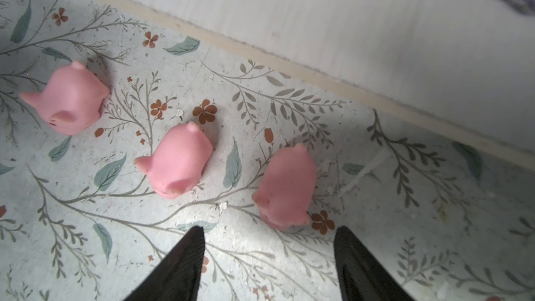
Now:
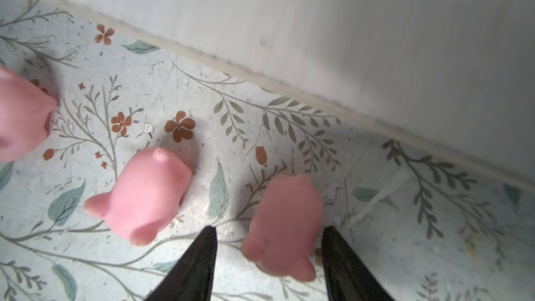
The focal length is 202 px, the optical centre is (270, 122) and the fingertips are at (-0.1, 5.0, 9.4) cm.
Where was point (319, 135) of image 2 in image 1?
[315, 119]
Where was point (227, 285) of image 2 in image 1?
[237, 244]
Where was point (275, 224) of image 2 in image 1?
[278, 181]
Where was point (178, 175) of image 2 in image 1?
[204, 144]
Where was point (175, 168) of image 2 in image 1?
[202, 139]
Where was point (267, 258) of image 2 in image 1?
[271, 207]
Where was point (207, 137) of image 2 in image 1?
[226, 120]
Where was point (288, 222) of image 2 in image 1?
[289, 179]
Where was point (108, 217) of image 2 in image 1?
[150, 173]
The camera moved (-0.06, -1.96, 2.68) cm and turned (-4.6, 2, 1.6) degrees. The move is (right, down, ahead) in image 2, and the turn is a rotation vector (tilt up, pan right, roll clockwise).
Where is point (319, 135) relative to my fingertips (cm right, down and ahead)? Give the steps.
Same point in image 1: (315, 119)
Lens distortion: small
Corrected for the turn = (315, 119) rotated by (4.6, -2, -1.6) degrees = (308, 102)
Disparity in y = 102 - 135 = -33 px
Pixels from centre = 102 - 122 = -20 px
Depth = (focal length × move down - pixels from centre × move ahead) / disparity = (202 × (-1.96) - (-20) × 2.68) / (-33) = (-395.92 - (-53.6)) / (-33) = -342.32 / (-33) = 10.4 cm
Right of the camera = (x - centre x) × depth / focal length = (319 - 270) × 10.4 / 202 = 2.5 cm
Down from the camera = (y - centre y) × depth / focal length = (135 - 122) × 10.4 / 202 = 0.7 cm
Offset = (right, down, depth) - fingertips = (2.5, 0.7, 10.4) - (-0.1, 5.0, 9.4) = (2.6, -4.3, 1.0) cm
Would closing now pinch that exact spot? no
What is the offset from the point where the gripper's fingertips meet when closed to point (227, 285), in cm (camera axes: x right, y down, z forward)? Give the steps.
Same point in image 1: (237, 244)
Lens distortion: small
Corrected for the turn = (237, 244) rotated by (4.6, -2, -1.6) degrees = (234, 224)
Disparity in y = 224 - 285 = -61 px
Pixels from centre = 224 - 122 = 102 px
Depth = (focal length × move down - pixels from centre × move ahead) / disparity = (202 × (-1.96) - 102 × 2.68) / (-61) = (-395.92 - 273.36) / (-61) = -669.28 / (-61) = 11.0 cm
Right of the camera ≈ -2.3 cm
Down from the camera ≈ 8.4 cm
Offset = (right, down, depth) - fingertips = (-2.3, 8.4, 11.0) - (-0.1, 5.0, 9.4) = (-2.2, 3.4, 1.6) cm
Would closing now pinch that exact spot? no
